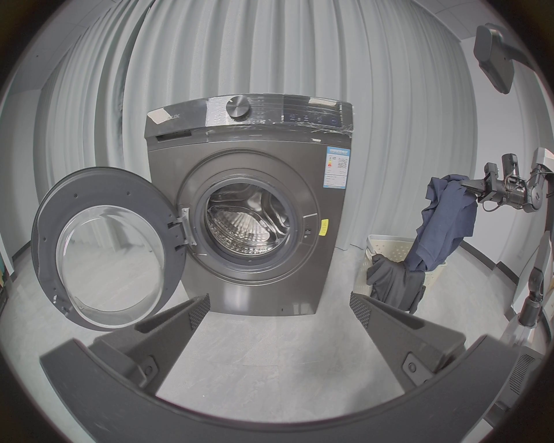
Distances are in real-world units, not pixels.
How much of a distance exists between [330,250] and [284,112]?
424mm

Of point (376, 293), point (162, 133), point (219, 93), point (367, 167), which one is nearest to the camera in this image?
point (162, 133)

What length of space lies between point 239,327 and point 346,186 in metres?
0.704

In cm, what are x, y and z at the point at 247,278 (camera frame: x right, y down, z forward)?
(-10.9, 21.0, 52.1)

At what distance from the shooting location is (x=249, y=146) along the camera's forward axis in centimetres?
34.6

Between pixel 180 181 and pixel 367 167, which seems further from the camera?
pixel 367 167

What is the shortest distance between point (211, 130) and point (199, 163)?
95mm

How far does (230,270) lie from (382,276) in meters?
0.558

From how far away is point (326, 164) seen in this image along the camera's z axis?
0.367 meters

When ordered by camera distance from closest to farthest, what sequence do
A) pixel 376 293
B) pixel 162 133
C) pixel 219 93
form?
1. pixel 162 133
2. pixel 376 293
3. pixel 219 93

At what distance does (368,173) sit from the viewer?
0.966 m

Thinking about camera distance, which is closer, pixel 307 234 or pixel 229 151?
pixel 229 151

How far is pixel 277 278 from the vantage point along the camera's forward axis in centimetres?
52.1

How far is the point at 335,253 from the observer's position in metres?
1.129

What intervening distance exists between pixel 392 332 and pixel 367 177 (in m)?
1.168

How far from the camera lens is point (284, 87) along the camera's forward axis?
72.5 centimetres

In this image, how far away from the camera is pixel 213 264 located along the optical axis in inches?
19.78

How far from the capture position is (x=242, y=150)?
0.354 m

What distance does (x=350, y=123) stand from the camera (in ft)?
1.042

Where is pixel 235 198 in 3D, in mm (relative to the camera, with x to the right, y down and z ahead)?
(-204, -107, 705)

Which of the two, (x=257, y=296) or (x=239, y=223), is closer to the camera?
(x=257, y=296)

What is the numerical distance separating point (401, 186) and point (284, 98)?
116.1cm

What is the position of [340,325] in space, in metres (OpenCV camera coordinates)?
(0.295, 0.490, 0.582)
